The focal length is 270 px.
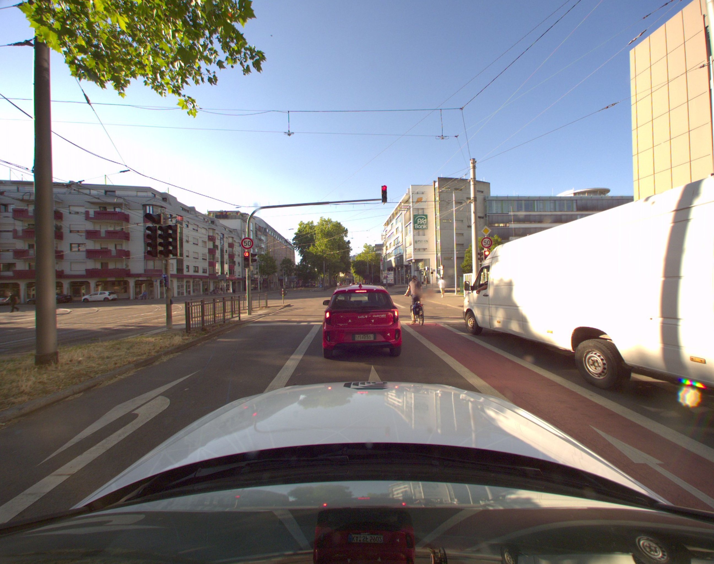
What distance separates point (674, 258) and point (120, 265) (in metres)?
55.0

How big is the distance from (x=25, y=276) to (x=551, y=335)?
59642 mm

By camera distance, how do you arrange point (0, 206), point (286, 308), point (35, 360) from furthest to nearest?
point (0, 206) > point (286, 308) > point (35, 360)

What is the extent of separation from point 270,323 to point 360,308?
6156mm

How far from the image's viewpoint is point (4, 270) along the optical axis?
3934 cm

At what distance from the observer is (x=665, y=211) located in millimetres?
3099

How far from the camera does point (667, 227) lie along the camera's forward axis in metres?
3.05

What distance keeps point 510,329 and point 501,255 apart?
1.76 m

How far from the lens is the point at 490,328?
6.86 meters

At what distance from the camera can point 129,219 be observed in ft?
134

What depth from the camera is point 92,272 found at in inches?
1520

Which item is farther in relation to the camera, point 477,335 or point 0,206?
point 0,206

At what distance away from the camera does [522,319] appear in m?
5.51

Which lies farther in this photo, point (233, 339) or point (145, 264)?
point (145, 264)

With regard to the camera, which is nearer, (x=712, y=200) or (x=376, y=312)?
(x=712, y=200)

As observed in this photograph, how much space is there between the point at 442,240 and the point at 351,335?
60.7 meters

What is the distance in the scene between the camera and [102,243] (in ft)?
132

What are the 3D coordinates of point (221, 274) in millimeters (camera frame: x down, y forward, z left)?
(-1416, 64993, 34144)

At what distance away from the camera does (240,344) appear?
6.80 metres

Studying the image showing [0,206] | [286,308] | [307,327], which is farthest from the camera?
[0,206]

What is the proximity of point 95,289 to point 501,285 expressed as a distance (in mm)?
54991

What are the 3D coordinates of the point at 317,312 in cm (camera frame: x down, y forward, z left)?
(164, 1368, 230)

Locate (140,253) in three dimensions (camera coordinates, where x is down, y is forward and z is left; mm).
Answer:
(-4063, 41144, 34034)
